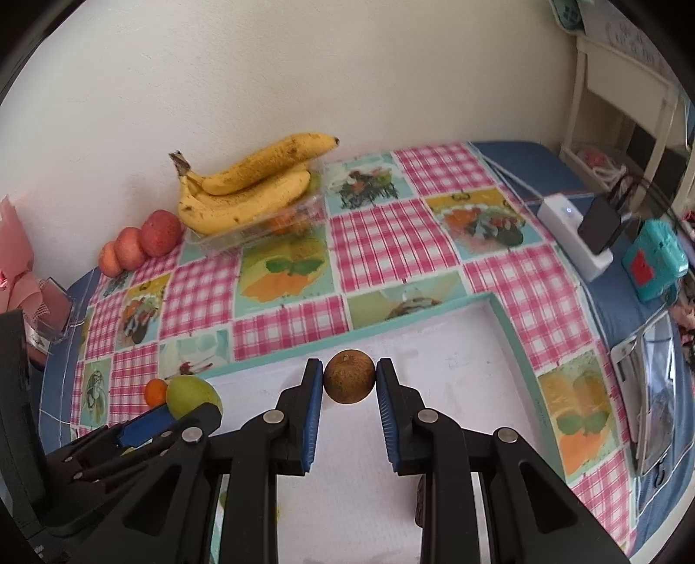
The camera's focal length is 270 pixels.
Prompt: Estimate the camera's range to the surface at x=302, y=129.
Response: approx. 13.5 inches

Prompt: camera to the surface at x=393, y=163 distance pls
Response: approx. 14.4 inches

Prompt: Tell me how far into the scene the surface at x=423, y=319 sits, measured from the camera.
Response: approx. 8.6 inches

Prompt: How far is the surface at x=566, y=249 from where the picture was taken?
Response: approx. 9.3 inches

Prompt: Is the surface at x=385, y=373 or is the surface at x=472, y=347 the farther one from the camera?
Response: the surface at x=472, y=347

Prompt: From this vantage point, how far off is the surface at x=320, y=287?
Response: approx. 10.6 inches

